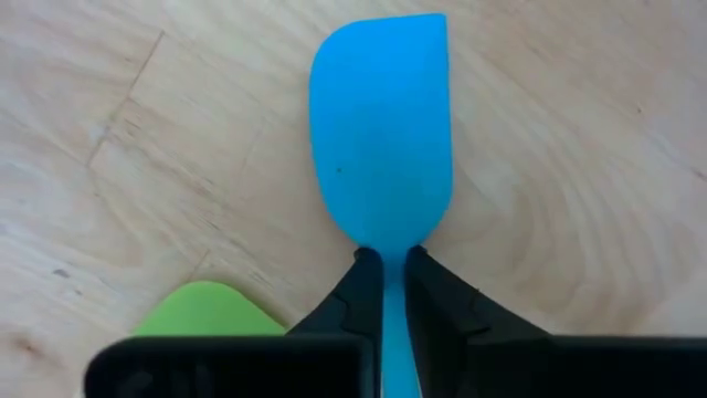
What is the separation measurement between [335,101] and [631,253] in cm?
9.6

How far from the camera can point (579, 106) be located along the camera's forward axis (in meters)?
0.094

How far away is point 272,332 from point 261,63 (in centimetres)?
7.3

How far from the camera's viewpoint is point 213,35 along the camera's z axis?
0.282 feet

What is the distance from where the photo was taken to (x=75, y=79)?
0.086 metres

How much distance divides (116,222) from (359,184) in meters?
0.065

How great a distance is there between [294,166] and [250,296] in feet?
0.129

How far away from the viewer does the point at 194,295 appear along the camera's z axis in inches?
3.91

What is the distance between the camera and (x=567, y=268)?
10.3 centimetres

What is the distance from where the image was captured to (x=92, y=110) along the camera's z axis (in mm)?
88

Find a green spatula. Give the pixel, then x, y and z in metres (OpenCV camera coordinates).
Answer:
(204, 310), at (-0.042, 0.031, 0.100)

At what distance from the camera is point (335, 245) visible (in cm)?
9.8

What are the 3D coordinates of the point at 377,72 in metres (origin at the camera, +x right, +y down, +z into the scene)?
(0.005, -0.032, 0.088)

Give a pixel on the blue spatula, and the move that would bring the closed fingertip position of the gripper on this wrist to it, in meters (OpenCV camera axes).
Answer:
(380, 132), offset (-0.004, -0.036, -0.019)

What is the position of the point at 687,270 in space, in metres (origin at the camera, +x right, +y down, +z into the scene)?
(0.099, 0.020, 0.105)

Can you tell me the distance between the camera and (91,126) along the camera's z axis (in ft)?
0.291
